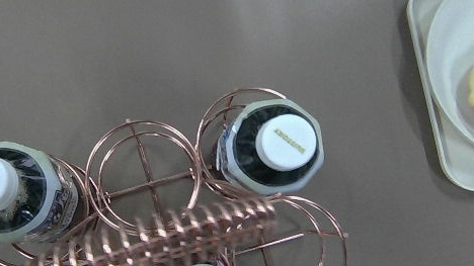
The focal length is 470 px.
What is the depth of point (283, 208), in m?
0.46
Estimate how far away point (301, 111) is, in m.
0.29
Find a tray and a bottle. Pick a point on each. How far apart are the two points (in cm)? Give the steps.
Tray: pixel (469, 166), depth ≈ 46.4 cm
Bottle: pixel (16, 195), depth ≈ 28.2 cm
Offset in the image plane ≈ 38.2 cm
Depth offset = 46.4 − 28.2 = 18.2 cm
Distance = √(offset in the image plane² + depth offset²) = √(38.2² + 18.2²) = 42.3 cm
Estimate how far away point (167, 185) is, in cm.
46.0
